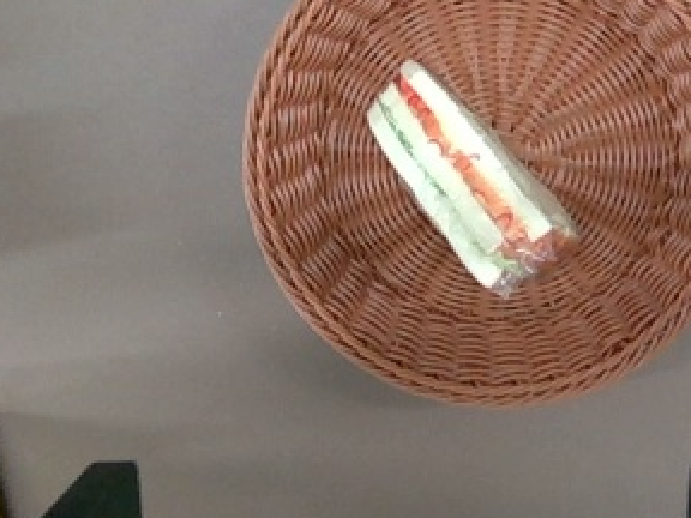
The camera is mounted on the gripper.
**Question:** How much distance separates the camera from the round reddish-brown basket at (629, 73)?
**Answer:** 21.2 inches

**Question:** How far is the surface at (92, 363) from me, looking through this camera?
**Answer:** 25.9 inches

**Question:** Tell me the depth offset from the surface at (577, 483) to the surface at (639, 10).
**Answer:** -4.5 inches

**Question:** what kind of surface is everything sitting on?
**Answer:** it's a plain, smooth grey surface.

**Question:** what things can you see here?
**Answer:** a wrapped sandwich and a woven basket

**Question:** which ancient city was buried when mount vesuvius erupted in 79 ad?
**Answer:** pompeii

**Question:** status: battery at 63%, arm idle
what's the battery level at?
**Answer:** the battery is at 63%.

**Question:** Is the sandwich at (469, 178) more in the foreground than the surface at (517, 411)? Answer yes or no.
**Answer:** Yes

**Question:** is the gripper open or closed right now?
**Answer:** it looks open

